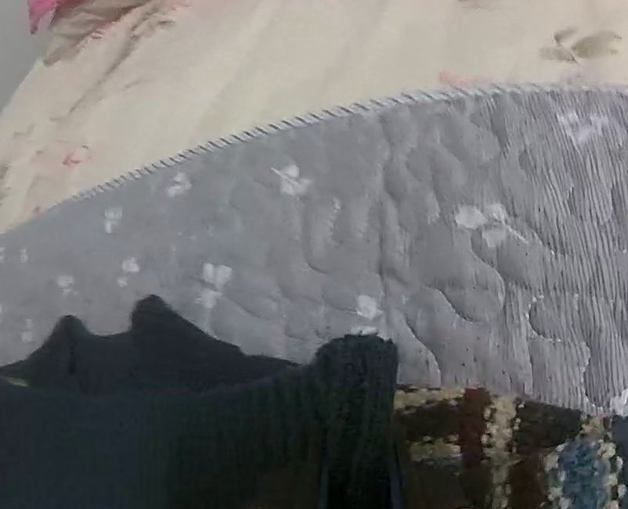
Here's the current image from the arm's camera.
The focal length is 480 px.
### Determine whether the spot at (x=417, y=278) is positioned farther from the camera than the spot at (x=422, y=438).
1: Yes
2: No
1: Yes

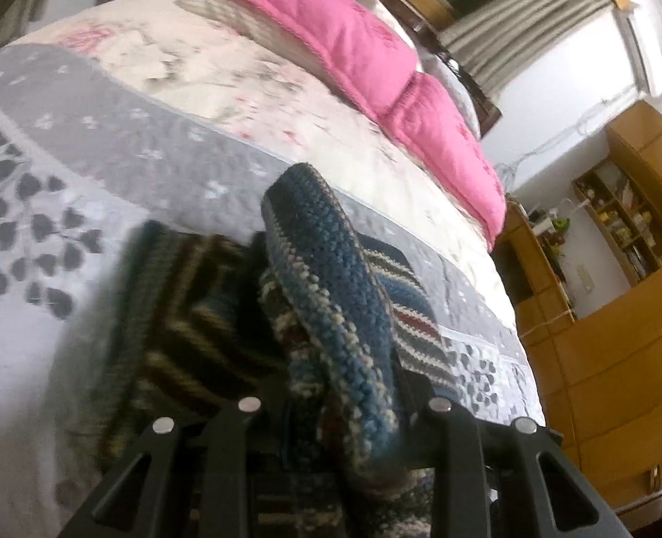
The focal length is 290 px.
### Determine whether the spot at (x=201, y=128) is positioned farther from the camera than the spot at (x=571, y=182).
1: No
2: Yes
1: No

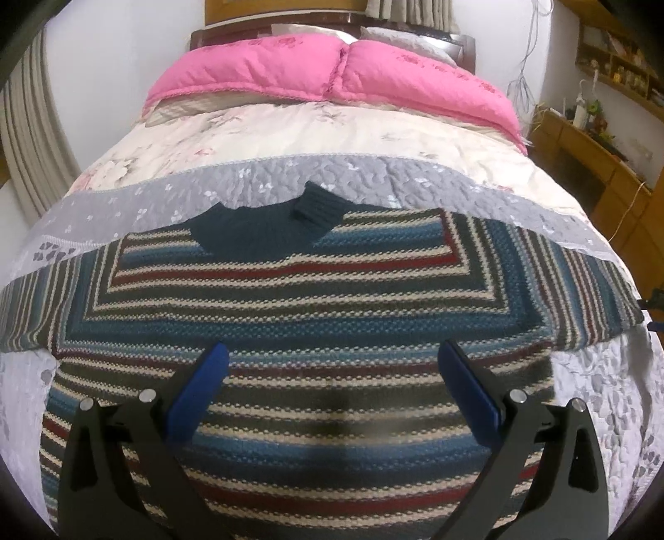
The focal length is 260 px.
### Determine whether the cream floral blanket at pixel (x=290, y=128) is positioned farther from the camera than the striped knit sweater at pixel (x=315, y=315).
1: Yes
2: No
1: Yes

